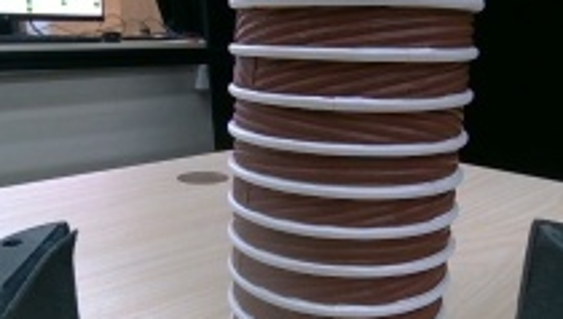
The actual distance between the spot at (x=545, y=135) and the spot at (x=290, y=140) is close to 28.3 inches.
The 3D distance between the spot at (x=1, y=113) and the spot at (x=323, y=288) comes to 54.8 inches.
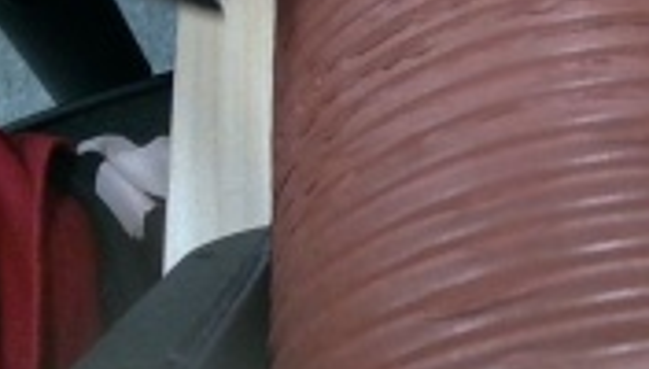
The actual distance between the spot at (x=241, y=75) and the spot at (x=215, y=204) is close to 1.6 inches.
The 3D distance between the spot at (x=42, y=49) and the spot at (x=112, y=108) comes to 2.1 inches.
